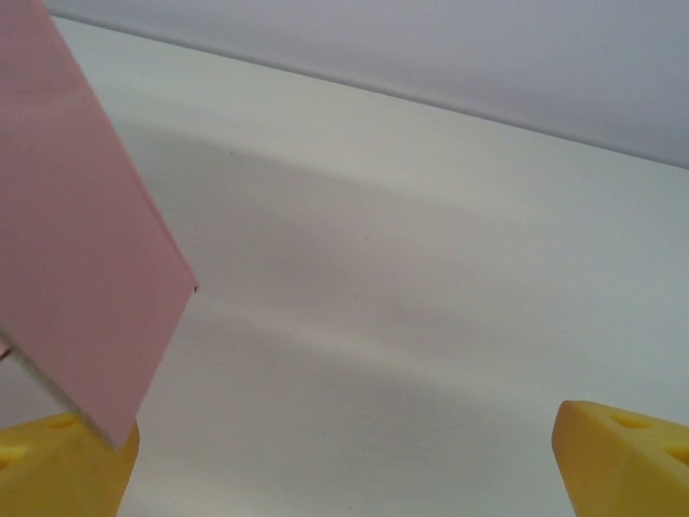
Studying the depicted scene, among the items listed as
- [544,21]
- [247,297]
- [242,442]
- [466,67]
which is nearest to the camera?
[242,442]

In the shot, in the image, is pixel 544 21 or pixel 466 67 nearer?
pixel 544 21

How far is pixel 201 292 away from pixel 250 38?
15.52 inches

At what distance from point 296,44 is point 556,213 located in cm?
37.6

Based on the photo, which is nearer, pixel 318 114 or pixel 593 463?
pixel 593 463

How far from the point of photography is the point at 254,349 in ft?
0.907

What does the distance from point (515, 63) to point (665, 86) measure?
0.524ft

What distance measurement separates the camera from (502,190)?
404 mm

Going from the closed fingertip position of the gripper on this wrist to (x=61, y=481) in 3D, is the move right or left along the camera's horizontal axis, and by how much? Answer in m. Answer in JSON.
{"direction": "left", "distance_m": 0.049}

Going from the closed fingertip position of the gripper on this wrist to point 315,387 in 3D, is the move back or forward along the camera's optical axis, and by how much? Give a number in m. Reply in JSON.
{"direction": "forward", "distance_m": 0.170}

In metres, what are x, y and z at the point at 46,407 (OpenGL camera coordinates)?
(-0.173, -0.086, -0.241)

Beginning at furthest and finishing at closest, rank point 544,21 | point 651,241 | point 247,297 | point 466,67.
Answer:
point 466,67 → point 544,21 → point 651,241 → point 247,297

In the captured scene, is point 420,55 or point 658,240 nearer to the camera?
point 658,240

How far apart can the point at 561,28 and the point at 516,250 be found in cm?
26.3

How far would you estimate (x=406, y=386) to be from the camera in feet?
0.886

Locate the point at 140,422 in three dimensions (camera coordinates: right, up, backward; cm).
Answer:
(-11.9, -9.5, -24.1)

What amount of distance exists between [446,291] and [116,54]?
48.0 cm

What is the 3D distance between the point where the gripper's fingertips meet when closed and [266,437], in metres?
0.170

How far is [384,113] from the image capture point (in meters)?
0.471

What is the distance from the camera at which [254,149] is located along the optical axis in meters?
0.411

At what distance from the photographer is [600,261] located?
355 millimetres

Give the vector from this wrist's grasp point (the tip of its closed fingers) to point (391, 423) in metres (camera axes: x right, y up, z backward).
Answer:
(0.026, -0.065, -0.160)

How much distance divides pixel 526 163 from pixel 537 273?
0.149m

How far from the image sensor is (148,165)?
382 mm

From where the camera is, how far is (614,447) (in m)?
0.075

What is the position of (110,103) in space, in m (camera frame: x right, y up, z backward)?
(-0.248, 0.162, -0.437)

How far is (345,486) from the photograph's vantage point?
0.230 m
